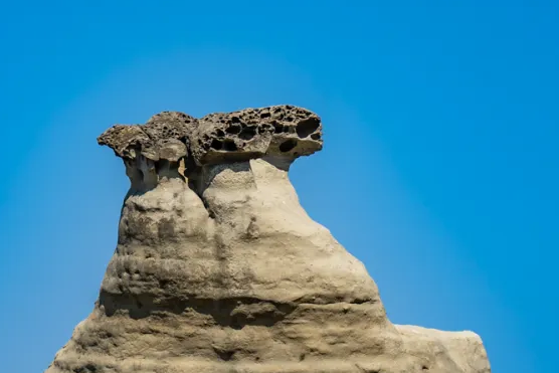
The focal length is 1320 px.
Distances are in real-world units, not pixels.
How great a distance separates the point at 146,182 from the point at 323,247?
2234 millimetres

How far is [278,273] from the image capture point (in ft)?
44.3

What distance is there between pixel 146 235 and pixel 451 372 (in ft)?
12.9

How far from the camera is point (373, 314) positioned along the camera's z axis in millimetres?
13649

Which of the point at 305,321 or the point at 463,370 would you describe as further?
the point at 463,370

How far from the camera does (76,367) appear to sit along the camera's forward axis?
1457 centimetres

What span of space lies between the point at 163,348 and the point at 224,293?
906 millimetres

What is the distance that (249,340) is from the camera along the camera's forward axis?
1344cm

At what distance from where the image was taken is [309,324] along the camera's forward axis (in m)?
13.4

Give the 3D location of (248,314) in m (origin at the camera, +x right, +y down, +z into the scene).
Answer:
(-0.31, 1.31, 13.46)

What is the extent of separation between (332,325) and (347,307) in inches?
9.9

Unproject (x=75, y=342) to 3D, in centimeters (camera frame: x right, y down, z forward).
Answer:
(-232, 178, 1490)

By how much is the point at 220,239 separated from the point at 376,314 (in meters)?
1.79

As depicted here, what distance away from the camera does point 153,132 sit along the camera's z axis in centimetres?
1463

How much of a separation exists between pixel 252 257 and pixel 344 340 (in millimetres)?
1263

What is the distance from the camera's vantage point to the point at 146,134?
14681 millimetres

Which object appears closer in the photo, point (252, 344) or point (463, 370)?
point (252, 344)

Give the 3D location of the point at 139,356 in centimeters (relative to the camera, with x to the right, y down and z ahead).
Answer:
(-148, 179, 1383)

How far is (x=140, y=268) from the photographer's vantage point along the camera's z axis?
1406 centimetres

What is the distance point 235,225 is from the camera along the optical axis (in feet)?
45.2
